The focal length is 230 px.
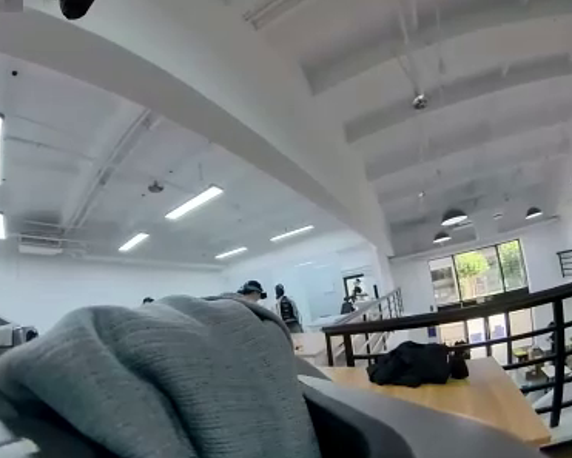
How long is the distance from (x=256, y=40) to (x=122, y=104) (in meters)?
1.580

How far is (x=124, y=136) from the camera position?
2.420 m

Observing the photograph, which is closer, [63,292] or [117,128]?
[117,128]

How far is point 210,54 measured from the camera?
3.564 ft

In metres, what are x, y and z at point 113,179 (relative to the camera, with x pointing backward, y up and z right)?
(-3.413, 0.937, -2.945)

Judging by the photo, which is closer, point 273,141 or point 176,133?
point 273,141

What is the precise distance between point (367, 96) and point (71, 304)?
22.915 ft

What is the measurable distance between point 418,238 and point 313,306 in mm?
3934

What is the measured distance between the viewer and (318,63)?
2463mm

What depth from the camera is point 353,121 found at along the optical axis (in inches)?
144.58

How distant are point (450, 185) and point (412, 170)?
174.6cm

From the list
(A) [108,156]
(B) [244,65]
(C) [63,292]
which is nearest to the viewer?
(B) [244,65]

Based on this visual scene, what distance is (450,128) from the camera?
12.812 feet

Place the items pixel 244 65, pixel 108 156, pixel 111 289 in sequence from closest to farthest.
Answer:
1. pixel 244 65
2. pixel 108 156
3. pixel 111 289

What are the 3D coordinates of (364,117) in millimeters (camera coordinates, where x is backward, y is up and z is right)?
(-3627, 1803, 1282)

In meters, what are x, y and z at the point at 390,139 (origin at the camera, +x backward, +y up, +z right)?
(-4.140, 1.670, 1.942)

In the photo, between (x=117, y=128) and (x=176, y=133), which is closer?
(x=117, y=128)

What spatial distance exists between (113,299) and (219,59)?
5938 mm

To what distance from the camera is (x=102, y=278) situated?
15.279 feet

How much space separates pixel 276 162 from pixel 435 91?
3.145 meters

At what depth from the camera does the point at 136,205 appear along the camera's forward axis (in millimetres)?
4449

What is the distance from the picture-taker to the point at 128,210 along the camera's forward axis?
4500mm

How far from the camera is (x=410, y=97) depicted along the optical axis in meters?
3.238
